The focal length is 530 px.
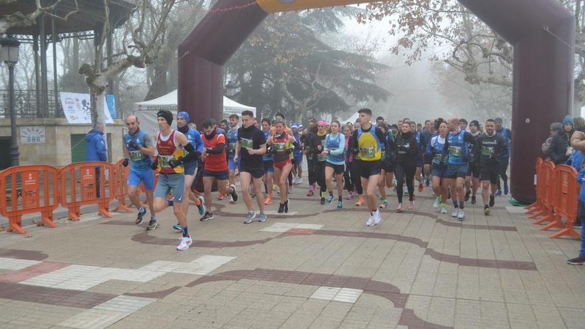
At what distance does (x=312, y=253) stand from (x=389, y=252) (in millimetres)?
1010

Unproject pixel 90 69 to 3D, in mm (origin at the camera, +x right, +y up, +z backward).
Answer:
(-5592, 2635, -14719)

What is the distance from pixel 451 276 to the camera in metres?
5.81

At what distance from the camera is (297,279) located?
561 cm

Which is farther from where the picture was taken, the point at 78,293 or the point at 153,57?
the point at 153,57

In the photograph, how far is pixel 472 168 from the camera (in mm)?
10344

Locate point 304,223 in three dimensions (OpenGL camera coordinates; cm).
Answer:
(21, -102, -912)

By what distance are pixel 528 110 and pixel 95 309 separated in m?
9.80

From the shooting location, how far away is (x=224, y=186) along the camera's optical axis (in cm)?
1068

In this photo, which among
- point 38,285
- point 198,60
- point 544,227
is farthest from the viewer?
point 198,60

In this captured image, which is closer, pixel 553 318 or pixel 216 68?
pixel 553 318

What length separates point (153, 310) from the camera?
15.4ft

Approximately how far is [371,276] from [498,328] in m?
1.72

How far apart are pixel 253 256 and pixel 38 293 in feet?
8.07

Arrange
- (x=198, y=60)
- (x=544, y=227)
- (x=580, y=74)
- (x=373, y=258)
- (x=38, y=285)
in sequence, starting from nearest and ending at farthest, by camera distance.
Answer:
(x=38, y=285)
(x=373, y=258)
(x=544, y=227)
(x=198, y=60)
(x=580, y=74)

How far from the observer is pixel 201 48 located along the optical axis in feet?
43.5

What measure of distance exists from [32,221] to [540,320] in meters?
8.52

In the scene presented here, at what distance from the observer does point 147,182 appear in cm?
886

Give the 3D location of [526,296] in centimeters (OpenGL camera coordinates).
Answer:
(224, -126, -509)

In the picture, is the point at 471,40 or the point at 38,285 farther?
the point at 471,40

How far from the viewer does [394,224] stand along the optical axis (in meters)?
9.07

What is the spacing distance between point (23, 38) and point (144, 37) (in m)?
11.1

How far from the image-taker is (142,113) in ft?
65.5
